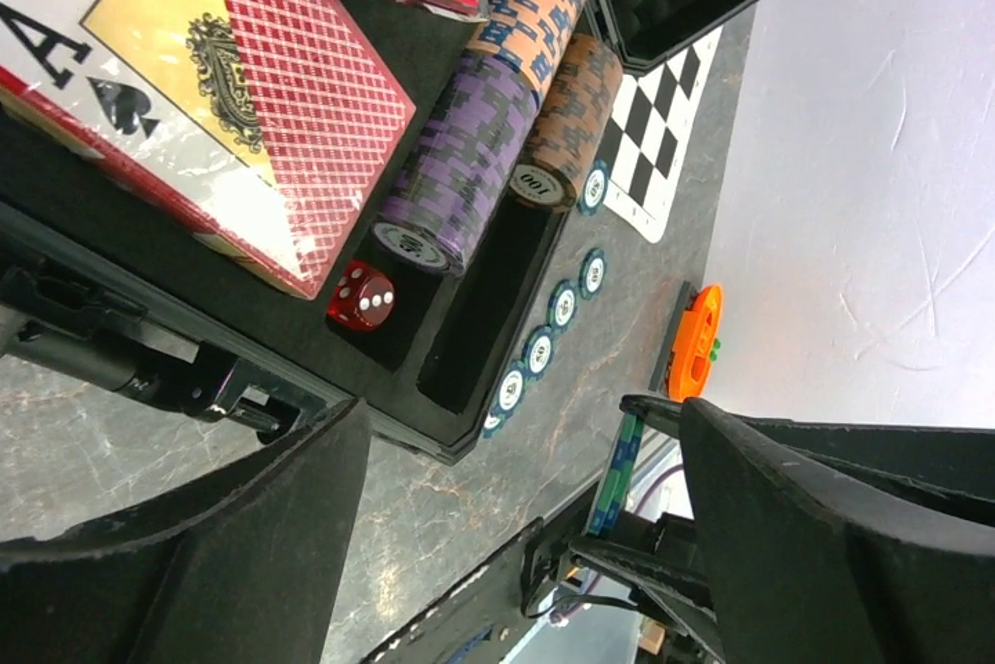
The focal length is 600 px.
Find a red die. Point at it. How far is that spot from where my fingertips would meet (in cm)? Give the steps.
Where the fingertips would meet: at (522, 409), depth ≈ 14.9 cm
Red die: at (364, 293), depth ≈ 19.0 cm
Ahead = object depth - fingertip depth = 19.0 - 14.9 = 4.1 cm
Right of the fingertips ≈ -5.1 cm
Down from the fingertips ≈ -3.1 cm
Total distance = √(ahead² + right² + down²) = √(4.1² + (-5.1)² + (-3.1)²) = 7.2 cm
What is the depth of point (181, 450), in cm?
21.4
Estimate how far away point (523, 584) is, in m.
0.494
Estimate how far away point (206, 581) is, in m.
0.072
